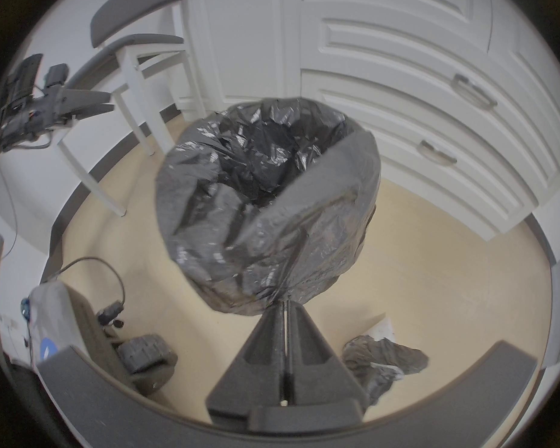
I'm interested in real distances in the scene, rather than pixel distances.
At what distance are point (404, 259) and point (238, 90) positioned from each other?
0.732 m

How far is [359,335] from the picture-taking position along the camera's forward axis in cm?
24.0

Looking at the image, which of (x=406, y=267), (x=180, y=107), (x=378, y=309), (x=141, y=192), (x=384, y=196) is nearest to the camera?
(x=378, y=309)

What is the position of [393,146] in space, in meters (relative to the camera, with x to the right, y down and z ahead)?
(0.305, -0.209, 0.333)

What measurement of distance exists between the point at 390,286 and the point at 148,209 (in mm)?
723

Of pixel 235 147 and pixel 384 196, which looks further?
pixel 384 196

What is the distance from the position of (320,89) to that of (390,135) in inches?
8.67

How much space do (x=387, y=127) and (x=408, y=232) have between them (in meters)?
0.279

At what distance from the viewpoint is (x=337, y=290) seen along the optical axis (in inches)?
11.42

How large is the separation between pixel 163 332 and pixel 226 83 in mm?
783

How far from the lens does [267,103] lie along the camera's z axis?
19.2 centimetres

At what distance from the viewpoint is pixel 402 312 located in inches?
9.81

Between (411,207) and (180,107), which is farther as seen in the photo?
(180,107)

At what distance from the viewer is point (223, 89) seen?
468 mm

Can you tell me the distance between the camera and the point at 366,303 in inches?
10.65

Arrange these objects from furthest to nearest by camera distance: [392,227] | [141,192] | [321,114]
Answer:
[141,192] > [392,227] > [321,114]

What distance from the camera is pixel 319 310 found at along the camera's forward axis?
0.273m

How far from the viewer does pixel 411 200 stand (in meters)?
0.390

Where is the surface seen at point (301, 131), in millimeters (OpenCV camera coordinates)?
(29, -125, 191)

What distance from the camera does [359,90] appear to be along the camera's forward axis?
274 millimetres

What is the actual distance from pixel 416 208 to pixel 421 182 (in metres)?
0.079

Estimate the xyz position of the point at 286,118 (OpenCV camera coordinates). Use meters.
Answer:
(0.009, -0.145, 0.190)

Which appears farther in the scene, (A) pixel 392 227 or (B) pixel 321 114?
(A) pixel 392 227
